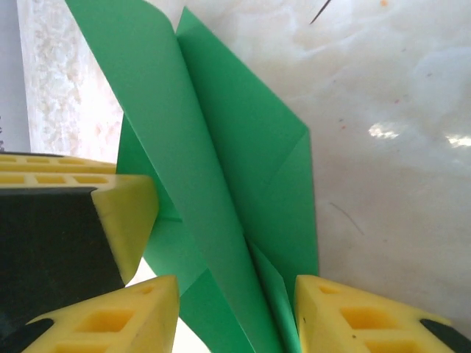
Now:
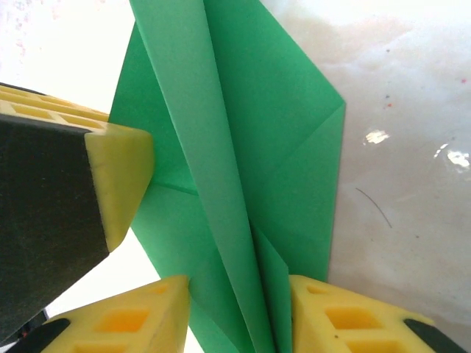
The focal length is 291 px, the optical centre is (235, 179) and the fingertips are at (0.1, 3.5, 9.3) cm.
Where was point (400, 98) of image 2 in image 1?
[351, 121]
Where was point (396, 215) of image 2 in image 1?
[365, 223]
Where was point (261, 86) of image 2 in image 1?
[239, 121]
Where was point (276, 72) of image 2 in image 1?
[249, 109]
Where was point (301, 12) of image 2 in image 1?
[262, 56]
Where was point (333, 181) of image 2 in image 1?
[310, 198]
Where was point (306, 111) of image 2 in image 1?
[279, 139]
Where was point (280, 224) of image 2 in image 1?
[274, 241]
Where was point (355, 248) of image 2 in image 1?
[337, 256]
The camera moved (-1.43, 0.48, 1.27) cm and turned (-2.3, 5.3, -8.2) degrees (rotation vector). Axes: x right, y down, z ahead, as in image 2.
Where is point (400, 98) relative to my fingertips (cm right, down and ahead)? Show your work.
Match in image 1: (351, 121)
Lens distortion: small
Without the rotation = (351, 121) rotated by (2.3, -5.3, 8.2) degrees = (329, 126)
Disparity in x = 329 - 400 = -71 px
Pixels from centre = 329 - 235 = 94 px
Depth = (focal length × move right - pixels from centre × move ahead) / disparity = (291 × (-1.43) - 94 × 1.27) / (-71) = (-416.13 - 119.38) / (-71) = -535.51 / (-71) = 7.5 cm
Right of the camera = (x - centre x) × depth / focal length = (400 - 235) × 7.5 / 291 = 4.3 cm
Down from the camera = (y - centre y) × depth / focal length = (98 - 179) × 7.5 / 291 = -2.1 cm
Offset = (right, down, depth) - fingertips = (4.3, -2.1, 7.5) - (0.1, 3.5, 9.3) = (4.2, -5.6, -1.8) cm
Between the fingers? no
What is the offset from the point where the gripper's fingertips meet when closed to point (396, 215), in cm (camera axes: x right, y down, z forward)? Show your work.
Match in image 1: (365, 223)
Lens distortion: small
Without the rotation = (365, 223) rotated by (2.3, -5.3, 8.2) degrees = (327, 225)
Disparity in x = 327 - 396 = -69 px
Pixels from centre = 327 - 235 = 92 px
Depth = (focal length × move right - pixels from centre × move ahead) / disparity = (291 × (-1.43) - 92 × 1.27) / (-69) = (-416.13 - 116.84) / (-69) = -532.97 / (-69) = 7.7 cm
Right of the camera = (x - centre x) × depth / focal length = (396 - 235) × 7.7 / 291 = 4.3 cm
Down from the camera = (y - centre y) × depth / focal length = (215 - 179) × 7.7 / 291 = 1.0 cm
Offset = (right, down, depth) - fingertips = (4.3, 1.0, 7.7) - (0.1, 3.5, 9.3) = (4.2, -2.5, -1.6) cm
Between the fingers? no
